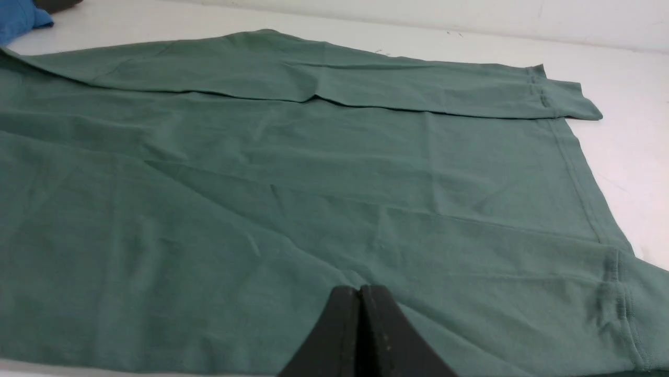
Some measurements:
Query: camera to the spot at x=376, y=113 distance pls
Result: Close to 0.511 m.
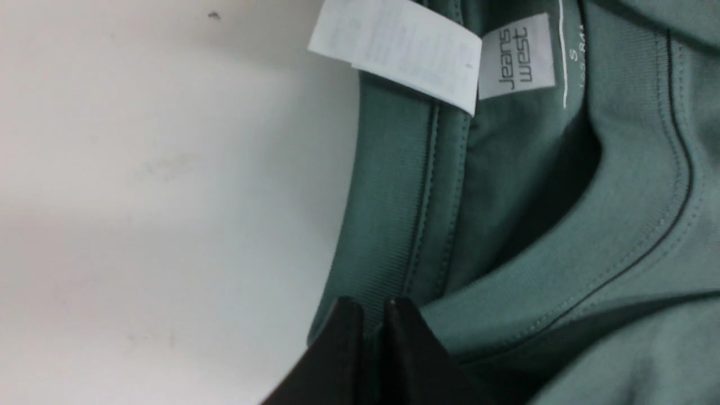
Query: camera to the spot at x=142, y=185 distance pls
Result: Close to 0.165 m.
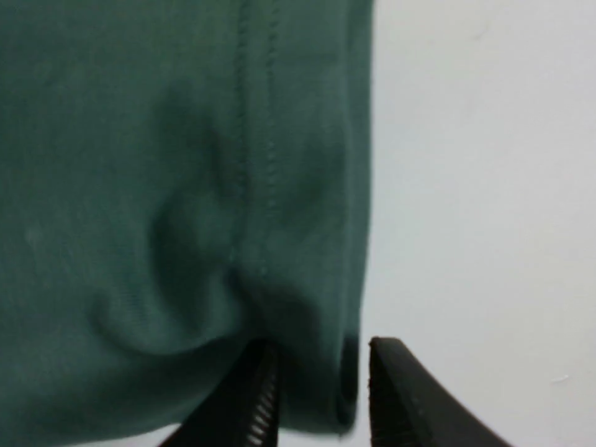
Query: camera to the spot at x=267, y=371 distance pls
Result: Close to 0.099 m.
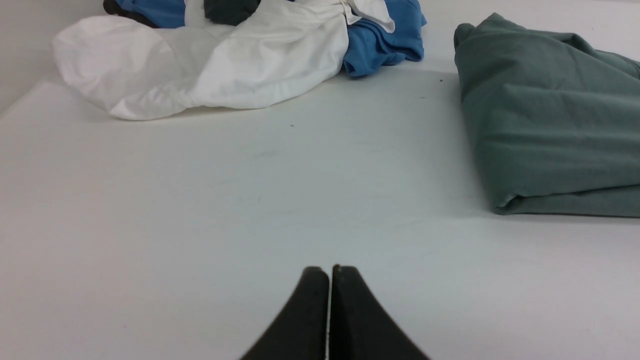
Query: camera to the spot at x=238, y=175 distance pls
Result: Close to 0.361 m.
